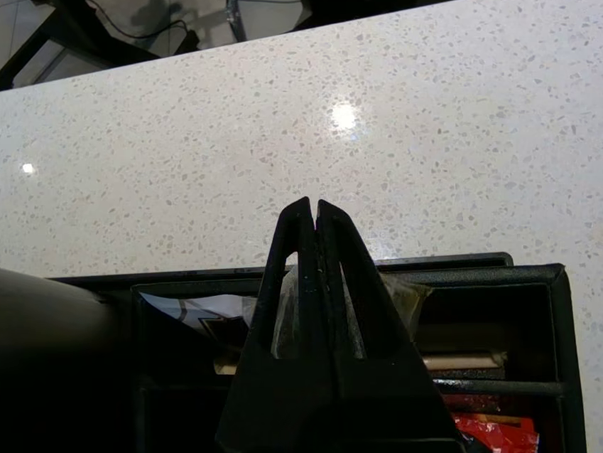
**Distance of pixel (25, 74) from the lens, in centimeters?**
148.3 cm.

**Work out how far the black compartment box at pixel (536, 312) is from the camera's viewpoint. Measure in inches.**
6.5 in.

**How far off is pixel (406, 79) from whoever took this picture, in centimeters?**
31.2 cm.

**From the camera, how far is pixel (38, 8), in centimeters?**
156.4 cm.

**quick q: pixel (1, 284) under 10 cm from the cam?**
No.

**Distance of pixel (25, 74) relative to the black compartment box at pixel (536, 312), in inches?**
68.3 in.

